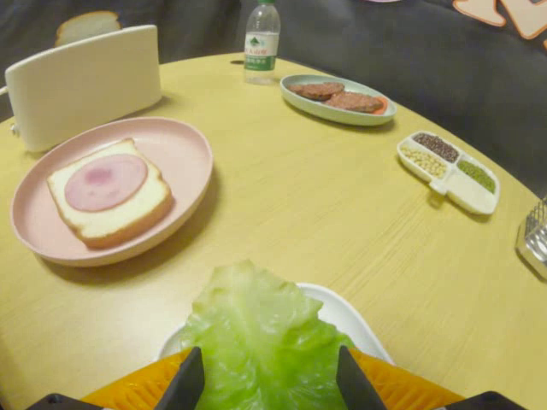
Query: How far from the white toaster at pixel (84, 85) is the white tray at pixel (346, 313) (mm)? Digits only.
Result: 428
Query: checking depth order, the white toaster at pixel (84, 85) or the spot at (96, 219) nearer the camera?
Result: spot at (96, 219)
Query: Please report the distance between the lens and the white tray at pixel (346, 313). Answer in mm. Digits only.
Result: 185
